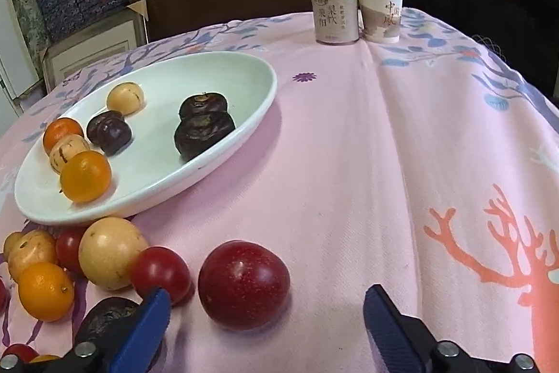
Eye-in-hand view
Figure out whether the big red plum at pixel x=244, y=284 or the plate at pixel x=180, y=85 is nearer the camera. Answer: the big red plum
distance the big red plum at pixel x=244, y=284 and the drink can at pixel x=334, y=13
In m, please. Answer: approximately 0.379 metres
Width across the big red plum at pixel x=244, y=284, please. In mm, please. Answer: approximately 38 millimetres
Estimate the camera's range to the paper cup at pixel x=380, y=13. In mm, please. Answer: approximately 320 millimetres
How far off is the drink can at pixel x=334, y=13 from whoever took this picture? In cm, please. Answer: approximately 32.8 centimetres
